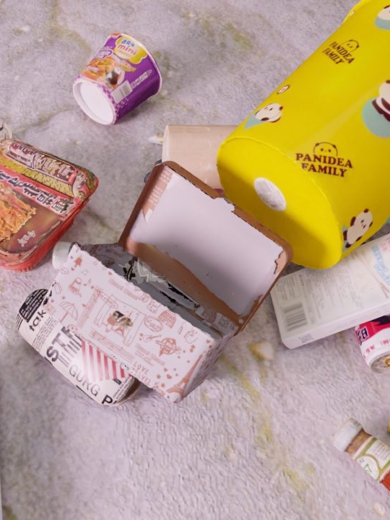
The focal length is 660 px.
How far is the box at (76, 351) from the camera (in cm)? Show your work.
Opposite edges: (24, 300), (124, 401)
Physical size ≈ 15.8 cm
Size in pixels = sqrt((124 - 24)^2 + (401 - 300)^2) = 142 px
Distance = focal length * physical size / size in pixels = 660 * 15.8 / 142 = 73.4 cm
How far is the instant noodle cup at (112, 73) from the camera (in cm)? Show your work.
Opposite edges: (146, 48), (91, 119)
Physical size ≈ 13.4 cm
Size in pixels = sqrt((146 - 91)^2 + (119 - 48)^2) = 90 px
Distance = focal length * physical size / size in pixels = 660 * 13.4 / 90 = 98.3 cm
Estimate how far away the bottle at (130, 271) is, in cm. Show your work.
Opposite edges: (50, 262), (192, 299)
Physical size ≈ 17.9 cm
Size in pixels = sqrt((192 - 50)^2 + (299 - 262)^2) = 147 px
Distance = focal length * physical size / size in pixels = 660 * 17.9 / 147 = 80.4 cm
